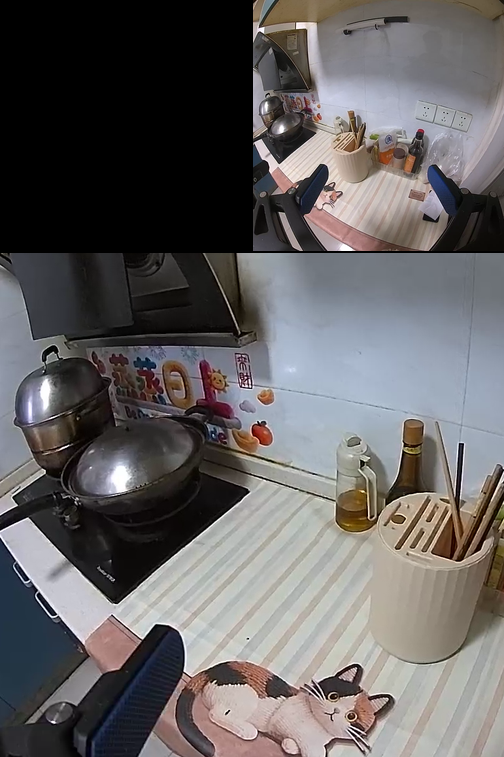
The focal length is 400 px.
Query: Checking: how far is the spot at pixel (319, 578) from my camera right now?
Result: 26.8 inches
Query: Report the depth value at the cream utensil holder at (426, 597).
Result: 16.5 inches
Query: What distance is the spot at pixel (39, 382) from the camera at?
Result: 37.0 inches
Query: Does the spot at pixel (188, 265) lie farther from the camera than the spot at pixel (313, 360)?
Result: no
Query: What's the straight distance from the cream utensil holder at (426, 597) over to the spot at pixel (478, 468)?
Result: 12.0 inches
Query: how far is it the spot at pixel (39, 382) to the spot at pixel (248, 305)
Result: 24.2 inches
